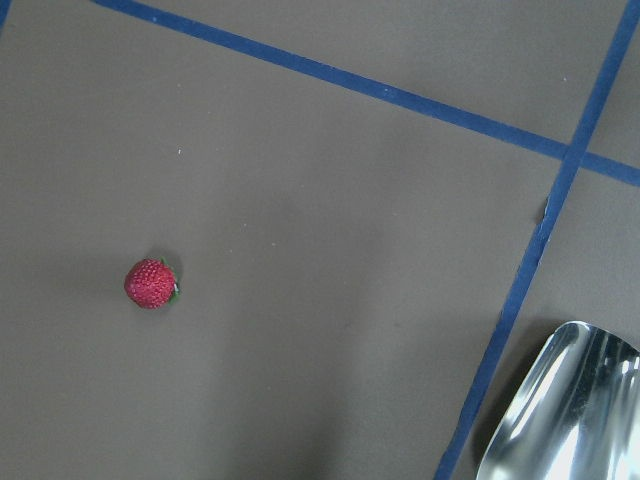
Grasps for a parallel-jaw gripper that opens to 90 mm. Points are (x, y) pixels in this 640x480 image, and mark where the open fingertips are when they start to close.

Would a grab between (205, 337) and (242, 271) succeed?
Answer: No

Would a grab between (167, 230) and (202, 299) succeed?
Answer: No

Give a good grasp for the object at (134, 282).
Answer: [[146, 243], [167, 319]]

